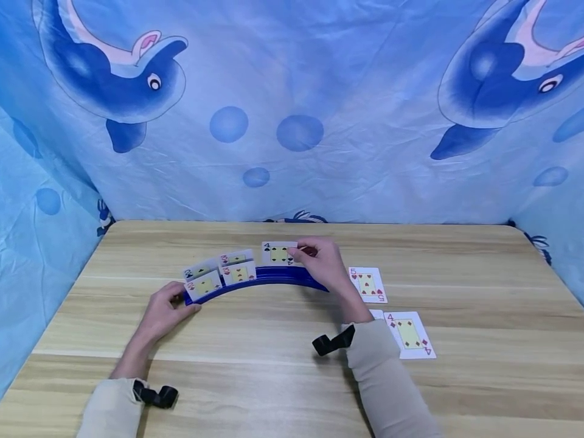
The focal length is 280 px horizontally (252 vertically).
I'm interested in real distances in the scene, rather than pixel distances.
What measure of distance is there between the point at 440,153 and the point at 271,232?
0.402 m

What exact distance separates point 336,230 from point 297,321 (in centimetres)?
26.7

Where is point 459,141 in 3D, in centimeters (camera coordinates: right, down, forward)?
(30.3, -15.6, 54.9)

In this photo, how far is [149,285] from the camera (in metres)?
0.556

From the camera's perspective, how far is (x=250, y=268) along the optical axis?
1.765 ft

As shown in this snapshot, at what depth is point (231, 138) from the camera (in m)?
0.537

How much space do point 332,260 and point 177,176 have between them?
388 millimetres

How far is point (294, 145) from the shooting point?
557mm

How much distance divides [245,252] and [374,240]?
313 mm

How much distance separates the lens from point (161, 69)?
16.99 inches

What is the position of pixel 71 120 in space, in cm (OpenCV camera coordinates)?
(-41.3, -20.6, 49.0)

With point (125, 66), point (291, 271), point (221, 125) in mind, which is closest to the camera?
point (125, 66)

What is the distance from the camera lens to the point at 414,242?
2.193 ft

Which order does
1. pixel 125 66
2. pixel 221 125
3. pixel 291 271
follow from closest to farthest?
pixel 125 66, pixel 221 125, pixel 291 271

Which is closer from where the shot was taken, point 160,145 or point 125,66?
point 125,66

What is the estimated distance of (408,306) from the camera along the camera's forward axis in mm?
566

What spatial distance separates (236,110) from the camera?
49.7 centimetres

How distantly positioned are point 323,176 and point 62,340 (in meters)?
0.610

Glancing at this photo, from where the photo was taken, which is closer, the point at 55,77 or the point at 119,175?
the point at 55,77

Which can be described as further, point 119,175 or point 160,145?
point 119,175

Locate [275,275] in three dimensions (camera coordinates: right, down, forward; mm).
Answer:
(-33, 126, 569)

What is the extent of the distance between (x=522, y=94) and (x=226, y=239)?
621 mm

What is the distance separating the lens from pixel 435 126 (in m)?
0.534
